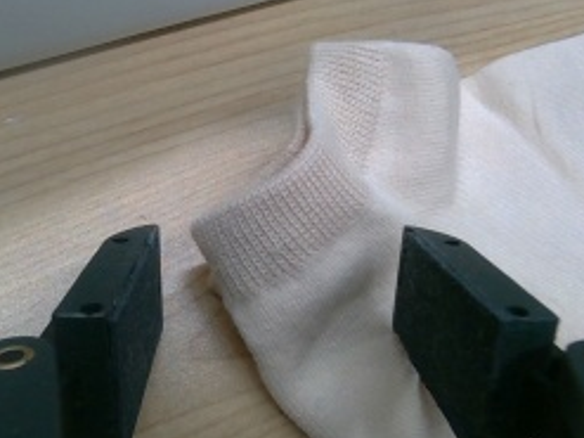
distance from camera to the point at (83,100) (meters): 0.133
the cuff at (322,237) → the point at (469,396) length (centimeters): 3.6
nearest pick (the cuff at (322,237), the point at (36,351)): point at (36,351)
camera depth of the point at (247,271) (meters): 0.091
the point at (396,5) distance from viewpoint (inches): 7.5
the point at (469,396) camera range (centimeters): 7.4
